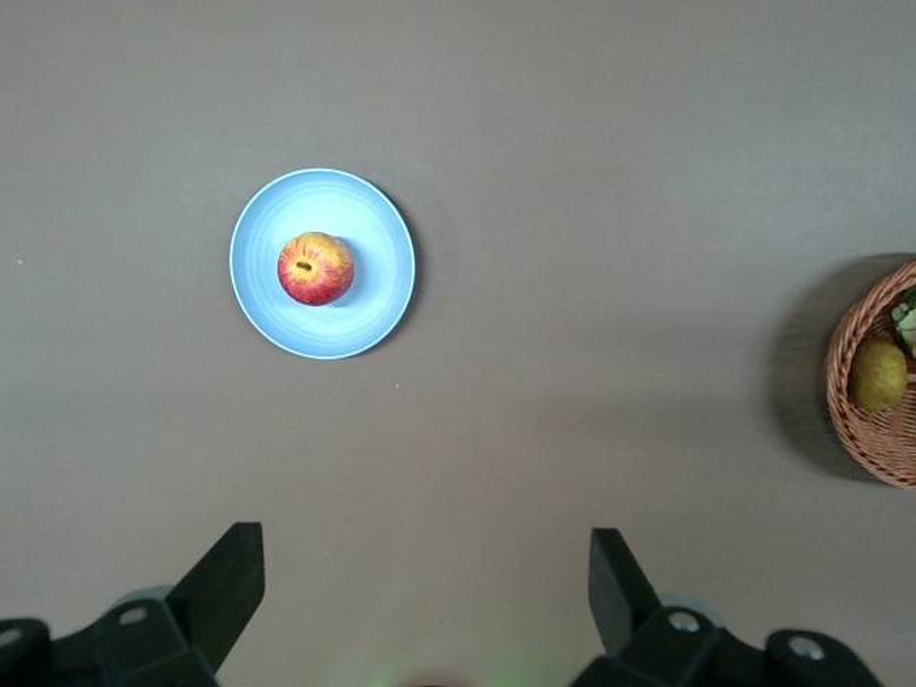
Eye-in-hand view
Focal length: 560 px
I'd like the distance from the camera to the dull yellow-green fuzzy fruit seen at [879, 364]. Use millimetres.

520 mm

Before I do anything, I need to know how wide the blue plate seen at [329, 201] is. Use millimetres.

196 mm

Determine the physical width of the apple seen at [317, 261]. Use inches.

2.9 in

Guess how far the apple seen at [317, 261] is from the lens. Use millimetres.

541 mm

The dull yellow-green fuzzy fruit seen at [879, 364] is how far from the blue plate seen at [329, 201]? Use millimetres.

565 mm

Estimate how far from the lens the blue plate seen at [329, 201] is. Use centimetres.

58.5 cm

